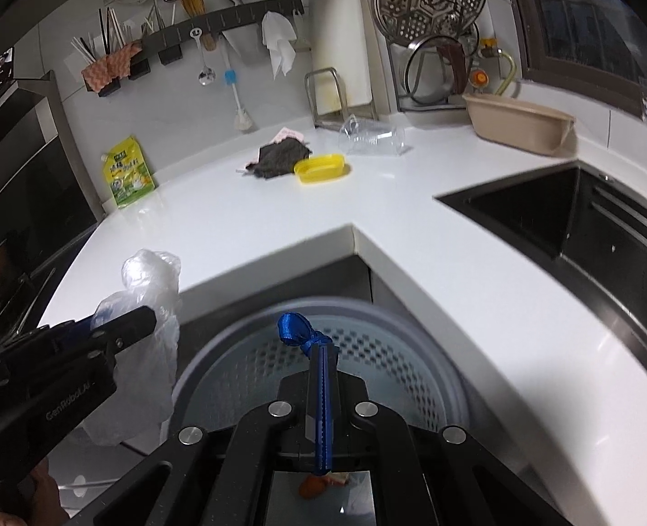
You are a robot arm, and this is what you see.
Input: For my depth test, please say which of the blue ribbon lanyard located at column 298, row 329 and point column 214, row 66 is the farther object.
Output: I think point column 214, row 66.
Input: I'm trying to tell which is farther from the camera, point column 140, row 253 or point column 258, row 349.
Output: Point column 258, row 349 is the farther one.
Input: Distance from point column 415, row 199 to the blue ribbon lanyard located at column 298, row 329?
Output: roughly 0.203 metres
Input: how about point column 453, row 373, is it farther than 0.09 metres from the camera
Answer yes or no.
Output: yes
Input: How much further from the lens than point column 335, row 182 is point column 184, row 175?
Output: Approximately 0.304 metres.
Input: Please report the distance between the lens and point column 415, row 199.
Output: Point column 415, row 199 sits about 0.286 metres away.
